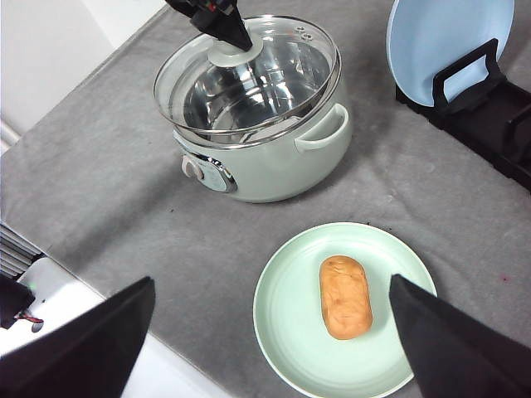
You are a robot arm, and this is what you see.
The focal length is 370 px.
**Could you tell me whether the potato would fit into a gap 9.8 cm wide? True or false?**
True.

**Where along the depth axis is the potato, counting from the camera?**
~39.2 cm.

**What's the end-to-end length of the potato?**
~8.9 cm.

